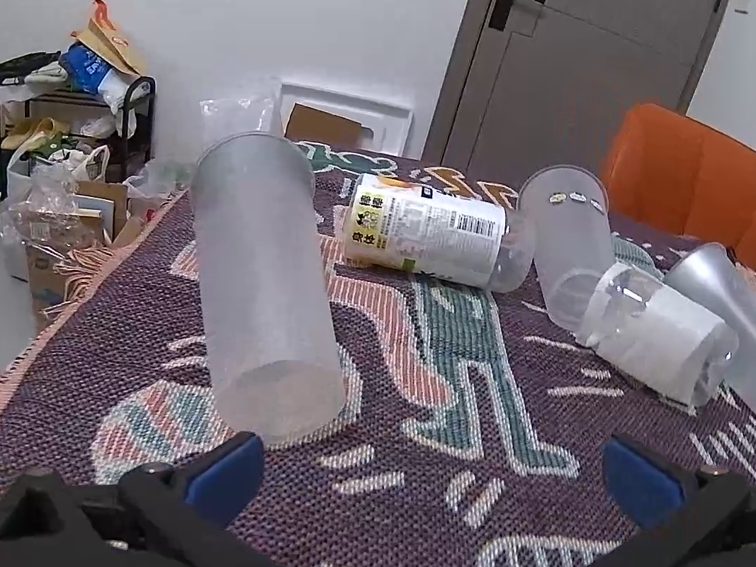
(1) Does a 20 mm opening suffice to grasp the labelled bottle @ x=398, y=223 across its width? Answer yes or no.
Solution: No.
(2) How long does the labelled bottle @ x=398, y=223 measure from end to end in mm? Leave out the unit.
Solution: 132
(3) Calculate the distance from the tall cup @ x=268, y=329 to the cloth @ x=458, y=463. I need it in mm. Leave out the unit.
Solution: 110
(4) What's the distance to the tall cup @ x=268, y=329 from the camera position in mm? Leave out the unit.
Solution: 207
